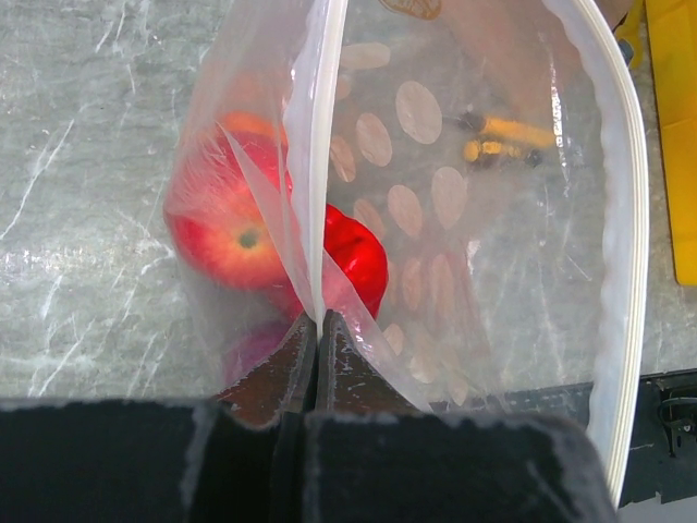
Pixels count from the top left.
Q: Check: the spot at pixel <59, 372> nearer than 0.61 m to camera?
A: Yes.
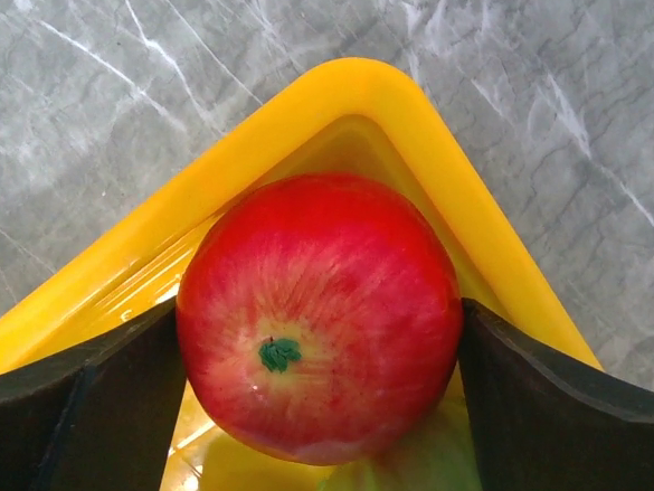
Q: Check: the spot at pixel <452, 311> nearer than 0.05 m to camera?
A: No.
